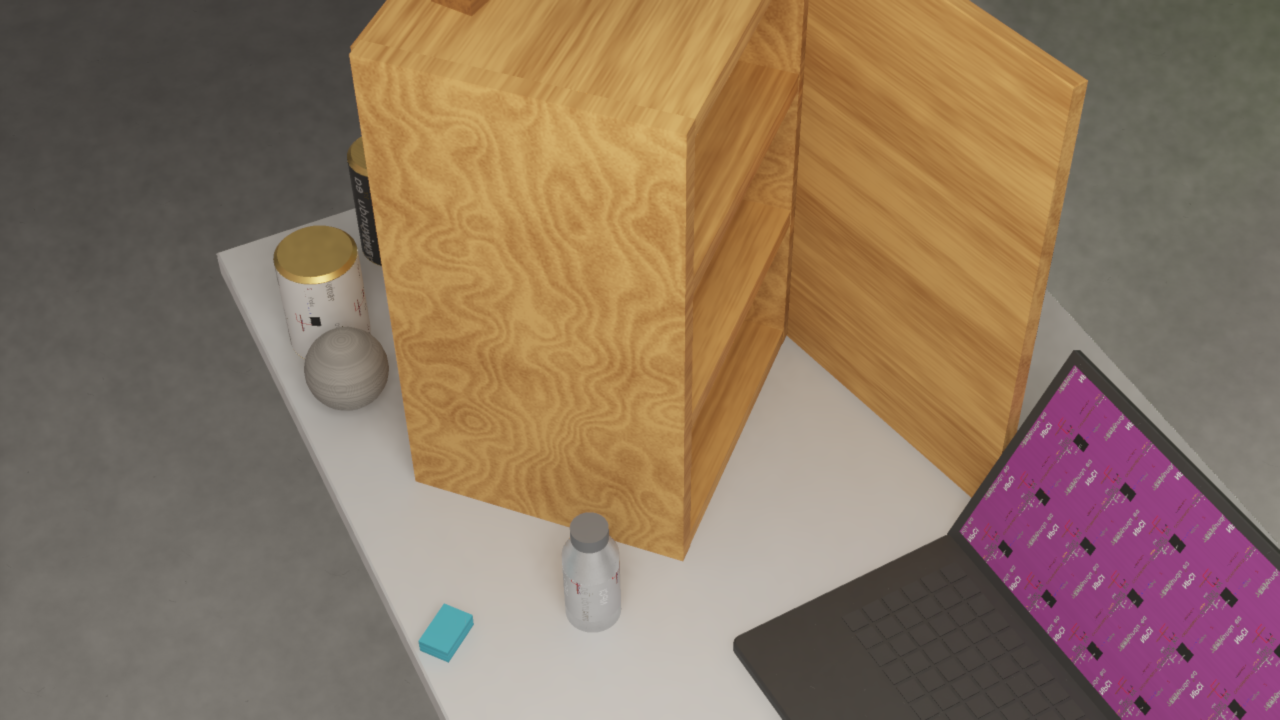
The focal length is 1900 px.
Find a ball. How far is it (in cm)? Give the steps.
Position in the image: (346, 368)
Opposite edges: (346, 327), (346, 410)
Size in the image = 410 − 327 = 83 px
Physical size ≈ 7.2 cm
Distance from the camera = focal length × physical size / size in the image = 1900 × 7.2 / 83 = 164.8 cm
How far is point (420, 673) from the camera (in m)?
1.52
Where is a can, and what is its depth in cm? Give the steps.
Position in the image: (320, 284)
Opposite edges: (309, 226), (331, 328)
Size in the image = √((331 − 309)² + (328 − 226)²) = 104 px
Physical size ≈ 9.2 cm
Distance from the camera = focal length × physical size / size in the image = 1900 × 9.2 / 104 = 168.1 cm
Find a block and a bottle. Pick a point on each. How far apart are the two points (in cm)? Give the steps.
Block: at (446, 632), depth ≈ 150.9 cm
Bottle: at (591, 574), depth ≈ 146.8 cm
Difference across the image ≈ 12.7 cm
Depth difference = 150.9 − 146.8 = 4.1 cm
Total distance = √(difference across the image² + depth difference²) = √(12.7² + 4.1²) = 13.3 cm
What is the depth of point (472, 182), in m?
1.34
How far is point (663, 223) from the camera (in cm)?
130.1
